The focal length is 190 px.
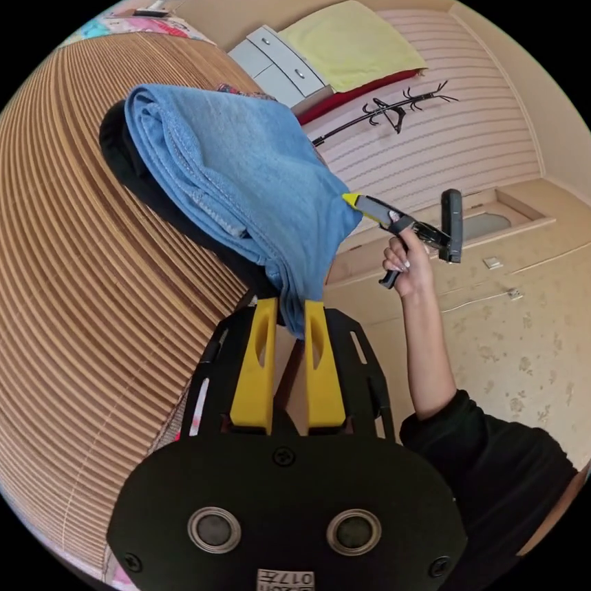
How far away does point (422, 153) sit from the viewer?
4.931 feet

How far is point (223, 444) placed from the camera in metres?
0.045

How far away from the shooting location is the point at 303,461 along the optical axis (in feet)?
0.137

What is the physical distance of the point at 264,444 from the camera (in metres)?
0.046

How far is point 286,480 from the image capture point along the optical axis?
3.7 cm

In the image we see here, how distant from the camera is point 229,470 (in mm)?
38
